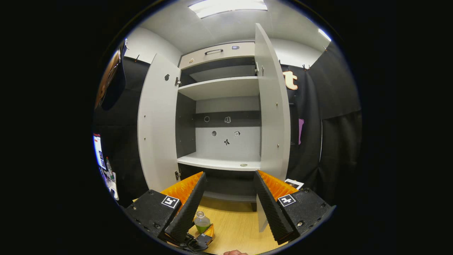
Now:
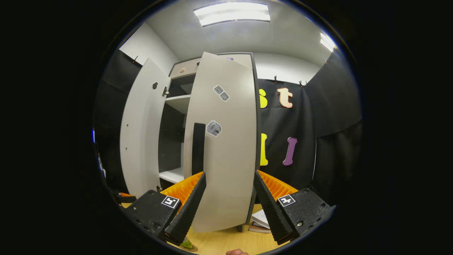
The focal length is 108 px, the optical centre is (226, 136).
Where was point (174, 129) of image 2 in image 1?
[188, 115]
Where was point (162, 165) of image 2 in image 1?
[179, 151]
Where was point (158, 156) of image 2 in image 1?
[175, 142]
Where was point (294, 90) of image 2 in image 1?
[298, 73]
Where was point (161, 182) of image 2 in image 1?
[179, 167]
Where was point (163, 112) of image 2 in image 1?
[177, 100]
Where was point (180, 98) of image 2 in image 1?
[191, 86]
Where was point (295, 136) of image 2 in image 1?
[302, 117]
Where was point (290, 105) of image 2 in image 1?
[295, 87]
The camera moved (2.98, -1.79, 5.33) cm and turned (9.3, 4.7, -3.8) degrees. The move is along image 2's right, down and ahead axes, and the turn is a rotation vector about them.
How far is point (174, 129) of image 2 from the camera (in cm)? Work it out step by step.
Match in image 1: (188, 115)
Lens distortion: too large to triangulate
Estimated depth ~ 68.2 cm
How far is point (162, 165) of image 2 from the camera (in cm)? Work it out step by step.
Match in image 1: (179, 151)
Lens distortion: too large to triangulate
Estimated depth ~ 53.8 cm
